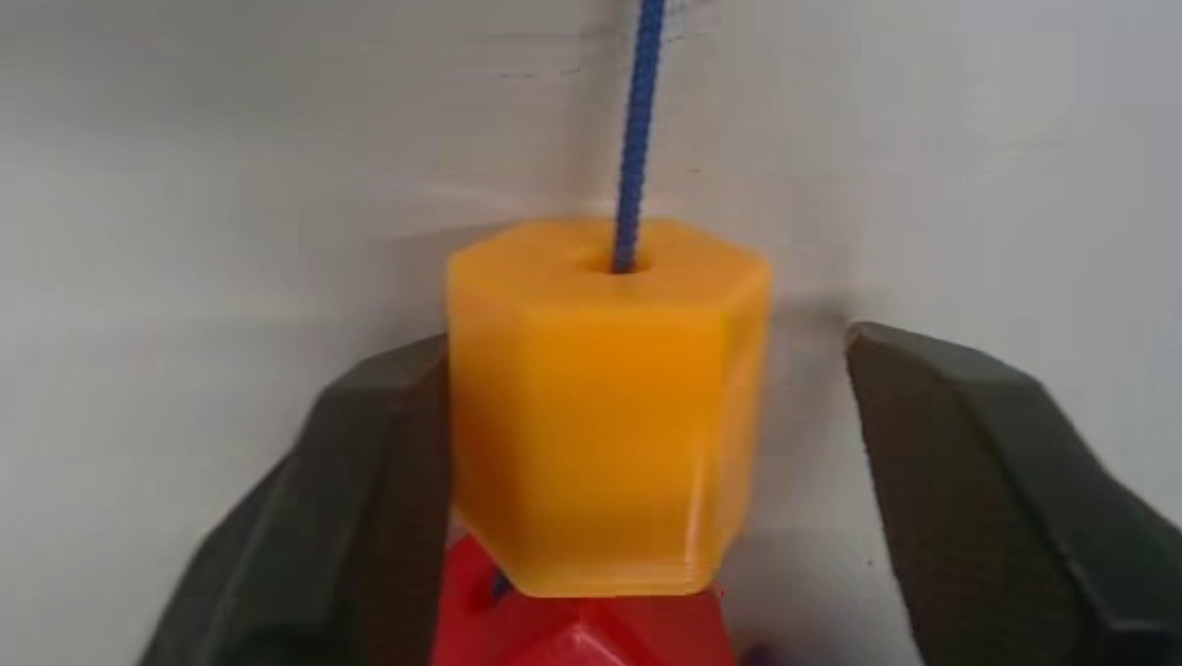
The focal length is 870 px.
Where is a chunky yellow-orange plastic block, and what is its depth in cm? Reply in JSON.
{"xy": [607, 391], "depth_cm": 7.7}
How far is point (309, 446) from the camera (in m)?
0.071
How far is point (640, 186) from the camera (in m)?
0.094
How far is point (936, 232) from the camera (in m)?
0.103
